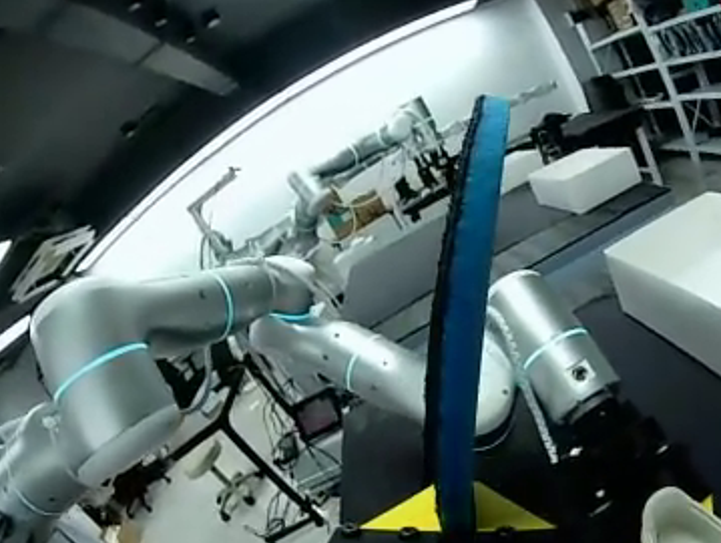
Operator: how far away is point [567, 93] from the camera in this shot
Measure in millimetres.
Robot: 4159 millimetres
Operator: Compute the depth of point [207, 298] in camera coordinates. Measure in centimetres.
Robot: 50.7 centimetres
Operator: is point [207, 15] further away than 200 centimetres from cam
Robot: Yes
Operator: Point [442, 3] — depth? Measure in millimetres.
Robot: 4024 millimetres
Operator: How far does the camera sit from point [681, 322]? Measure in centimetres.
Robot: 49.5 centimetres
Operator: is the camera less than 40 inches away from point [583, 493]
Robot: Yes
